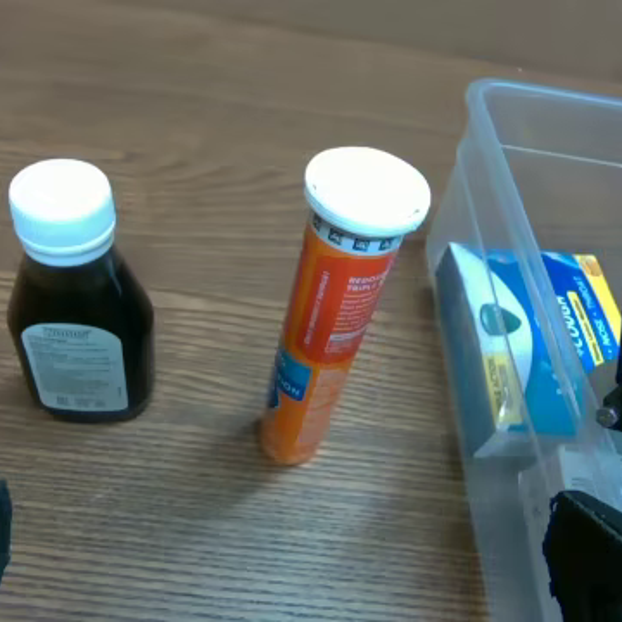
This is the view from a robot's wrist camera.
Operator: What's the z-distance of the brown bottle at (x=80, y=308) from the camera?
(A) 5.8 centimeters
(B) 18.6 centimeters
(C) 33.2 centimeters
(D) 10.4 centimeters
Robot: B
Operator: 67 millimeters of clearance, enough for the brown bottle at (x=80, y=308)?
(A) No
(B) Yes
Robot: B
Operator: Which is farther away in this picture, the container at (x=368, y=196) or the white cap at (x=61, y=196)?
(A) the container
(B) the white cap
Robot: B
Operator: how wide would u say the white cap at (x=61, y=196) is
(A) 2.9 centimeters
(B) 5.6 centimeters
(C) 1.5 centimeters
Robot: A
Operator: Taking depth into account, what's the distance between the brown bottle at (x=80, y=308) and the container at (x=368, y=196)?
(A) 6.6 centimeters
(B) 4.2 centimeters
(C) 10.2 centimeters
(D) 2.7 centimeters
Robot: C
